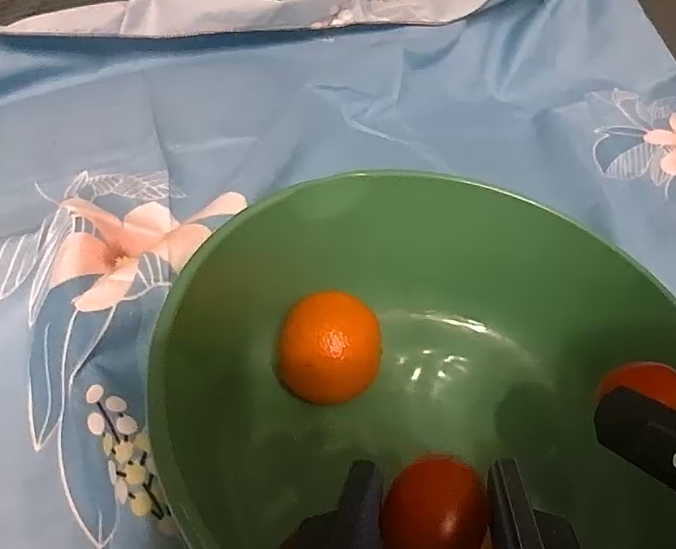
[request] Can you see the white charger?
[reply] nope
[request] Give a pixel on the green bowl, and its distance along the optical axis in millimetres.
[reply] x=246, y=273, 180 millimetres
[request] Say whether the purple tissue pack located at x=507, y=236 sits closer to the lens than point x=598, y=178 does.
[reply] There isn't a purple tissue pack in this view.
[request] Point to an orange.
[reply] x=328, y=346
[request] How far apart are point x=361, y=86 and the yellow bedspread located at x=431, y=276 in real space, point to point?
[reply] I don't see a yellow bedspread.
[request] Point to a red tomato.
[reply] x=435, y=517
